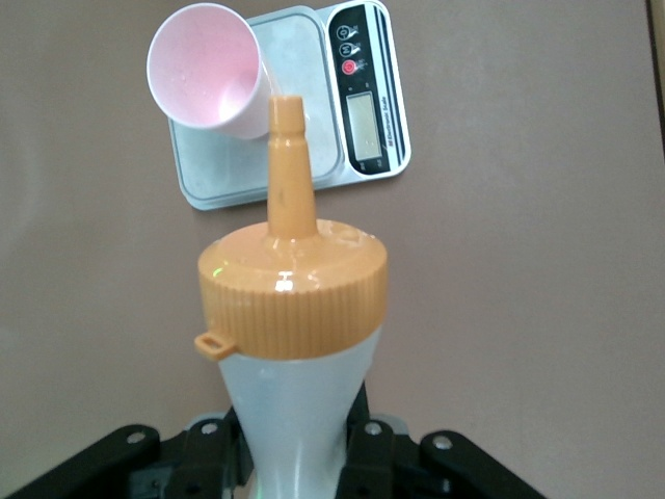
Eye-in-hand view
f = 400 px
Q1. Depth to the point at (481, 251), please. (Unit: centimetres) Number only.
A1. 34.7

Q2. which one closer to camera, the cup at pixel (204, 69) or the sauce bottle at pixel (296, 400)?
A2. sauce bottle

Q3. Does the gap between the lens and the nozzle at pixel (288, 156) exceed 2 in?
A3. Yes.

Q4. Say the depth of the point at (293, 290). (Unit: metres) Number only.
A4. 0.086

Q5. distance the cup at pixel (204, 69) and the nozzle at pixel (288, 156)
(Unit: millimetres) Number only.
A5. 241

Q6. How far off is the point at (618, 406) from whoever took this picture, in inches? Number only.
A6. 13.2

